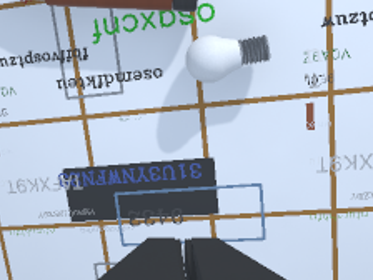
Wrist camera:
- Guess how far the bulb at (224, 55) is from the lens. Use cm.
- About 17.2 cm.
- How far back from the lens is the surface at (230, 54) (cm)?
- About 17.3 cm.
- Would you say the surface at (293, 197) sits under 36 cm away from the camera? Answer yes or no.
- Yes.
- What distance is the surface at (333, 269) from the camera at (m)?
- About 0.221 m.
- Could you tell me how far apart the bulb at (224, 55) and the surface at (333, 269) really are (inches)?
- About 5.0 in.
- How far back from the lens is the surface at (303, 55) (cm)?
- About 19.0 cm.
